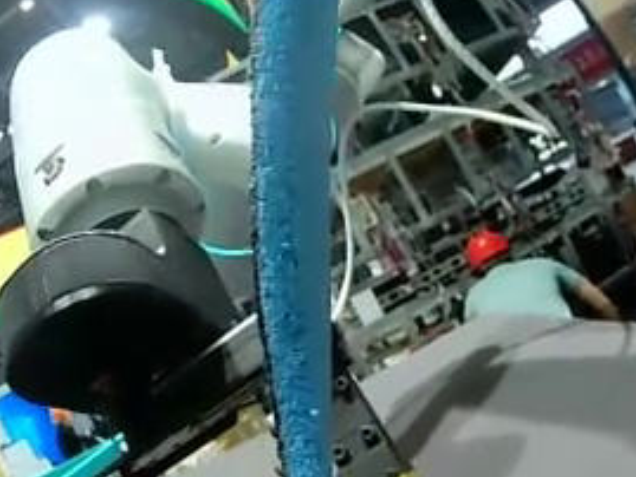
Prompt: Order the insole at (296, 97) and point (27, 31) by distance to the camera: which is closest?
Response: insole at (296, 97)

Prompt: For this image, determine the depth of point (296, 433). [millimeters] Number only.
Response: 61

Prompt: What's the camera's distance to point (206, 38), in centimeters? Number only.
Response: 602.1

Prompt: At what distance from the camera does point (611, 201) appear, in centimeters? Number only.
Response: 245.8

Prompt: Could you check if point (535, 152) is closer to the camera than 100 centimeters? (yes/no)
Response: no

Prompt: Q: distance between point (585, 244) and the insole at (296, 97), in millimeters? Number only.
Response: 2833

